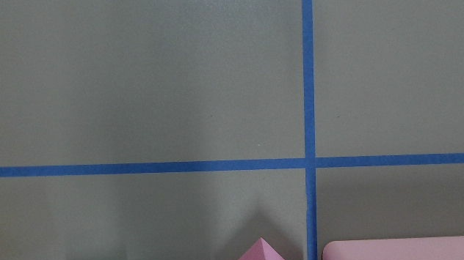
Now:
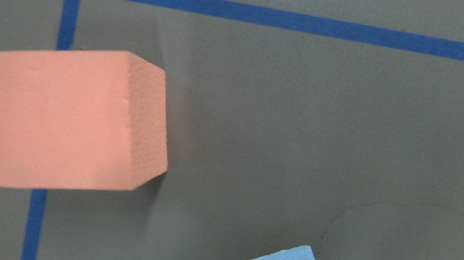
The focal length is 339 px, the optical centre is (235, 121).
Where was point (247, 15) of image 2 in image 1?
[6, 172]
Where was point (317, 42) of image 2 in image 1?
[50, 179]
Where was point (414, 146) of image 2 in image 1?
[119, 227]
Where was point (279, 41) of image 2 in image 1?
[28, 183]
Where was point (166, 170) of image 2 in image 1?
out of view
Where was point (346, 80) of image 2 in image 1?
[72, 198]
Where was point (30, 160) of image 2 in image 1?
out of view
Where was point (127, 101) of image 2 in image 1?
out of view
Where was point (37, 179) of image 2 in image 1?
out of view
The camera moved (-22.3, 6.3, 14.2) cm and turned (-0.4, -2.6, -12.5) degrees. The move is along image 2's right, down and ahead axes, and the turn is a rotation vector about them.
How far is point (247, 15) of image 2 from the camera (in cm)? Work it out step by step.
Same point in image 1: (6, 172)
Lens distortion: small
Corrected for the turn = (6, 172) rotated by (0.4, 2.6, 12.5) degrees = (23, 121)
Parallax in x = 23 - 247 = -224 px
Pixels from centre = 23 - 235 = -212 px
Depth = (focal length * move right - pixels from centre * move ahead) / parallax = (339 * (-22.3) - (-212) * 14.2) / (-224) = (-7559.7 - (-3010.4)) / (-224) = -4549.3 / (-224) = 20.3 cm
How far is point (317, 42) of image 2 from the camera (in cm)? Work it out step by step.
Same point in image 1: (50, 179)
Lens distortion: small
Corrected for the turn = (50, 179) rotated by (0.4, 2.6, 12.5) degrees = (62, 137)
Parallax in x = 62 - 317 = -255 px
Pixels from centre = 62 - 235 = -173 px
Depth = (focal length * move right - pixels from centre * move ahead) / parallax = (339 * (-22.3) - (-173) * 14.2) / (-255) = (-7559.7 - (-2456.6)) / (-255) = -5103.1 / (-255) = 20.0 cm
